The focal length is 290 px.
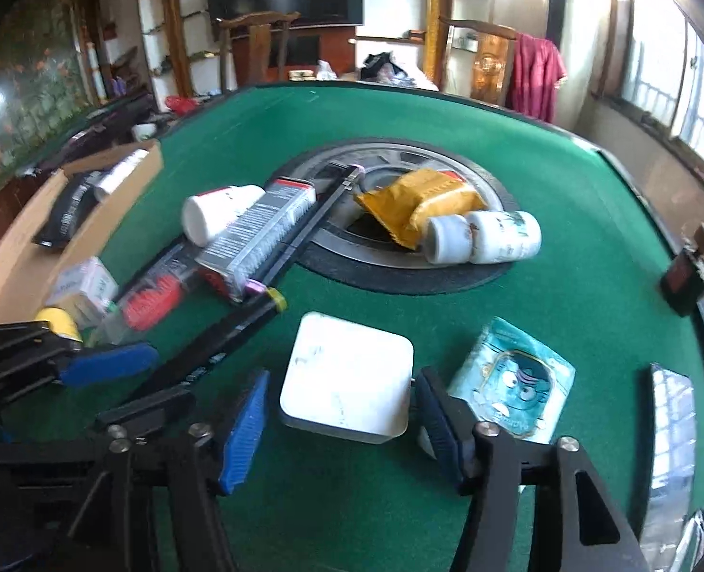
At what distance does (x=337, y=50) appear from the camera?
162.4 cm

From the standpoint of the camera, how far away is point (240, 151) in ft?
1.001

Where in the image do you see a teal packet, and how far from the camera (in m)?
(514, 382), 0.116 m

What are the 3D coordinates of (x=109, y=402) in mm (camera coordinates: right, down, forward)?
(-141, 67, 118)

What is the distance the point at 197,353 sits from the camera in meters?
0.132

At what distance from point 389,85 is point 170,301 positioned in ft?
1.920

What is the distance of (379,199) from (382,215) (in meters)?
0.015

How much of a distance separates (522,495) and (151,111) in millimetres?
2099

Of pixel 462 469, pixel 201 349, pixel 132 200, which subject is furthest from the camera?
pixel 132 200

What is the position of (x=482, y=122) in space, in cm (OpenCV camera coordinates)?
(21.8, -27.3, 40.0)

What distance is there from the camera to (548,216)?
0.759ft

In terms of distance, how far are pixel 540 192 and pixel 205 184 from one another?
351 mm

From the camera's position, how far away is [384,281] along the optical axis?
0.576 ft

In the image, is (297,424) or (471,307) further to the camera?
(471,307)

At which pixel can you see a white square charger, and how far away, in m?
(347, 378), 0.105 m

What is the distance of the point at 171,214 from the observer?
22.8cm

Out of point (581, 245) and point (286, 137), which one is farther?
point (286, 137)

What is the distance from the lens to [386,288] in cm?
17.2

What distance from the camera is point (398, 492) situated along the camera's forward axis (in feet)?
0.334
